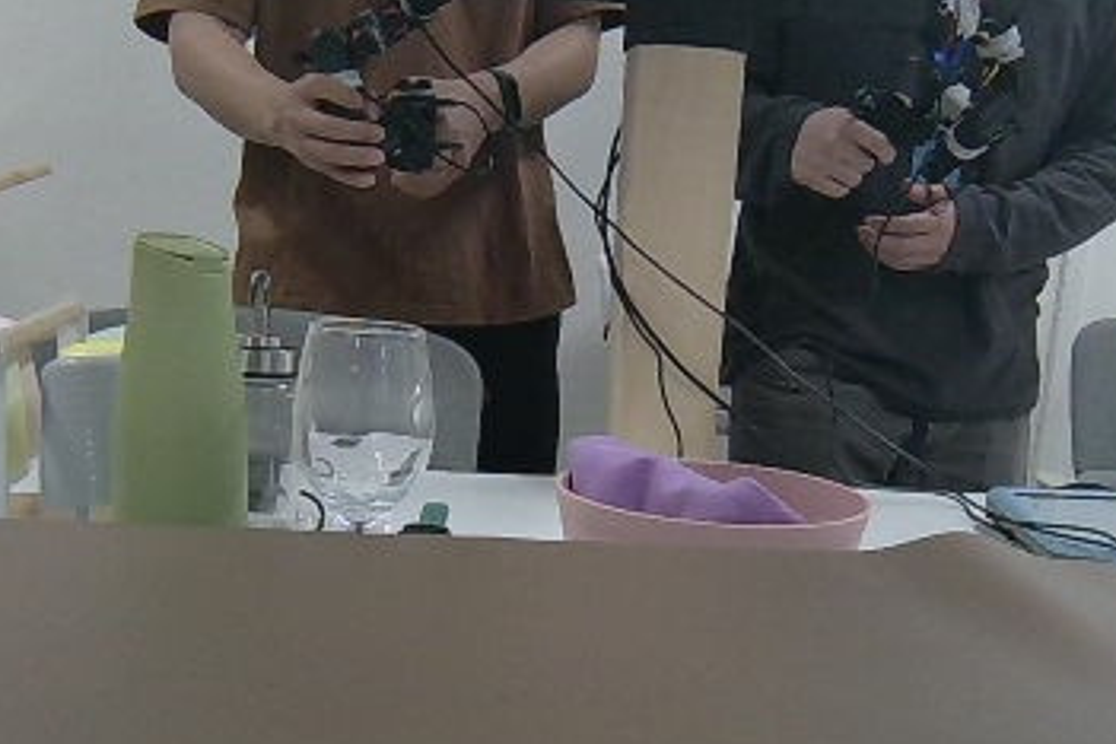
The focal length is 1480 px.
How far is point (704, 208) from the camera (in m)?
1.30
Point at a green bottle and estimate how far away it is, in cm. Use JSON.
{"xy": [176, 475], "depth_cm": 75.6}
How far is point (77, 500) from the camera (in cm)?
82.3
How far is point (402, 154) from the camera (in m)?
1.54
